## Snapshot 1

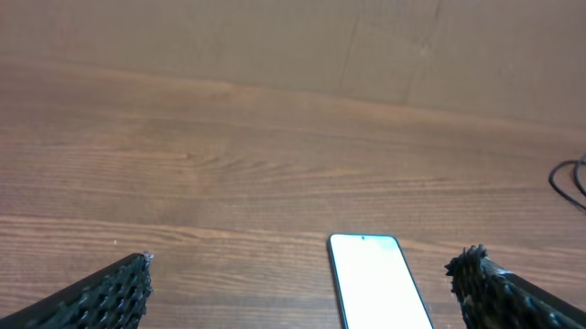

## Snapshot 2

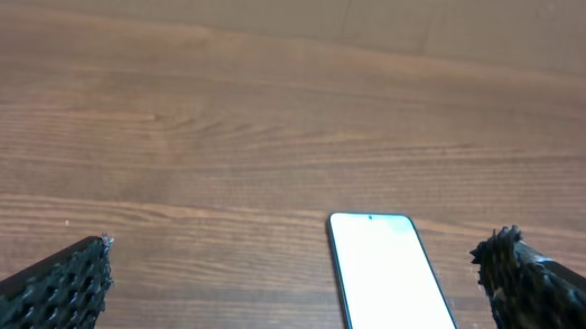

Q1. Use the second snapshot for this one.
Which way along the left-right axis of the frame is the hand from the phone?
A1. left

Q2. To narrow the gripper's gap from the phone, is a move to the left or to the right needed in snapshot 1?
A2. right

